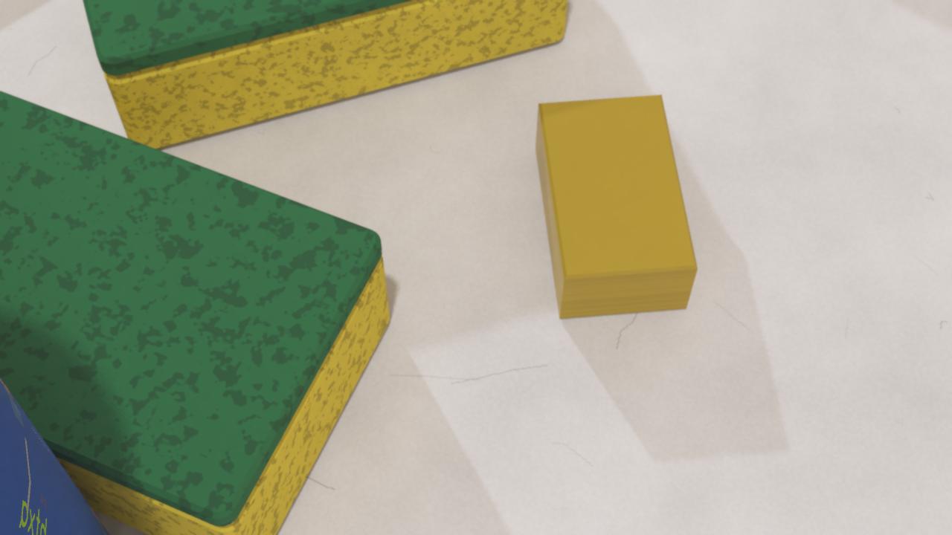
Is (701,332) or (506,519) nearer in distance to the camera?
(506,519)

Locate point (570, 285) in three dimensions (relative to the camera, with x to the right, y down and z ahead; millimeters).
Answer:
(20, 4, 289)

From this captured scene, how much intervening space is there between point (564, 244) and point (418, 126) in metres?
0.060

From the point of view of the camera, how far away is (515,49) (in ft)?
1.110

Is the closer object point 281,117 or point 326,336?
point 326,336

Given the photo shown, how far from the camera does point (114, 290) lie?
10.42 inches

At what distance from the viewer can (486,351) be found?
29.8 centimetres

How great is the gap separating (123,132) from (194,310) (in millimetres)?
85

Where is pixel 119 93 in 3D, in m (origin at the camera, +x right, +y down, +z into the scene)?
(-0.082, -0.040, 0.304)

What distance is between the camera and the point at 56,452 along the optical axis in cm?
24.9

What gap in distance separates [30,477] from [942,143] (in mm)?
233

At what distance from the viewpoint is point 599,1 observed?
0.351 m

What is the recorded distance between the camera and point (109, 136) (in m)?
0.284

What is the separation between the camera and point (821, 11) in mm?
349

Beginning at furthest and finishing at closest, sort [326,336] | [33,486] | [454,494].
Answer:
[454,494] → [326,336] → [33,486]

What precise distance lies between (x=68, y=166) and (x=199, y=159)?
0.048m

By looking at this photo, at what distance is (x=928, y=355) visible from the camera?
0.976ft
